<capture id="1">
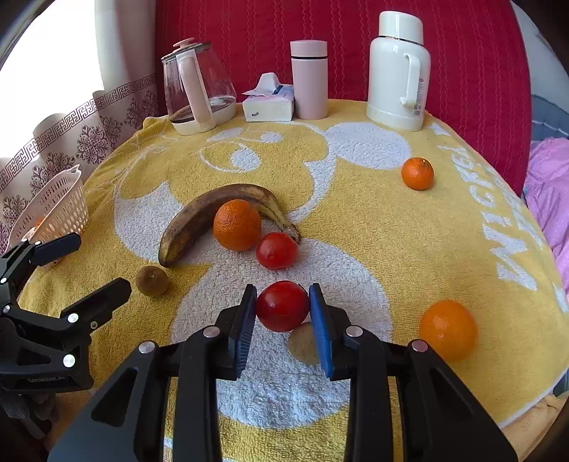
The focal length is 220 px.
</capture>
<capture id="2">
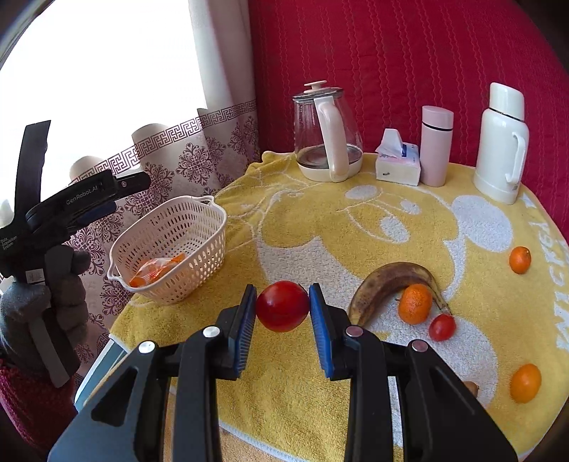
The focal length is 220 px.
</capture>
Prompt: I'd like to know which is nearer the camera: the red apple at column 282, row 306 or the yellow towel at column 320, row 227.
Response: the red apple

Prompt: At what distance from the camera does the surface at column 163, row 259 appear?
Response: approximately 23.0 centimetres

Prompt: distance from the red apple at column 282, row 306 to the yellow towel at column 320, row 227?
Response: approximately 22.9 centimetres

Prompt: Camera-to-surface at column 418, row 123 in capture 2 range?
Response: approximately 59.6 centimetres

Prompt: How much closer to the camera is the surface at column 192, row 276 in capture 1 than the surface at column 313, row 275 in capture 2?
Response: 9.5 centimetres

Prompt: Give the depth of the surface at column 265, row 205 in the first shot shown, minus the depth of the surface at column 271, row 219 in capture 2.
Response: -16.2 centimetres

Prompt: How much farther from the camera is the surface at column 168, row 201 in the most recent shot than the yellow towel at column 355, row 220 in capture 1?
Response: 14.4 centimetres

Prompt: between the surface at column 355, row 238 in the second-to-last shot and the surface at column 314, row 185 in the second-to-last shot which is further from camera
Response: the surface at column 314, row 185 in the second-to-last shot

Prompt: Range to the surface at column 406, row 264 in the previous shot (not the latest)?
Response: approximately 15.5 centimetres

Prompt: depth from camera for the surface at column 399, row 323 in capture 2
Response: approximately 18.8 centimetres

